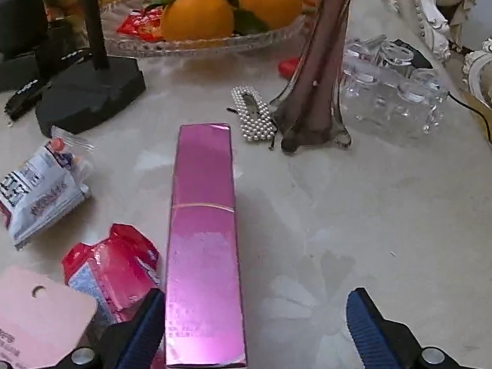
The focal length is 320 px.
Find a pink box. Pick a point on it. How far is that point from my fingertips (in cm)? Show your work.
Where the fingertips would meet: at (261, 298), depth: about 12.9 cm
Pink box: at (203, 296), depth: about 10.7 cm
Ahead = object depth - fingertip depth = 10.7 - 12.9 = -2.2 cm
Right of the fingertips: about -2.1 cm
Down from the fingertips: about -0.7 cm
Straight-line distance = sqrt(ahead^2 + right^2 + down^2) = sqrt((-2.2)^2 + (-2.1)^2 + (-0.7)^2) = 3.1 cm
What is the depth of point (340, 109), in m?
0.26
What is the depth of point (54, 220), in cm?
16.2
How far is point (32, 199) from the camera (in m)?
0.15
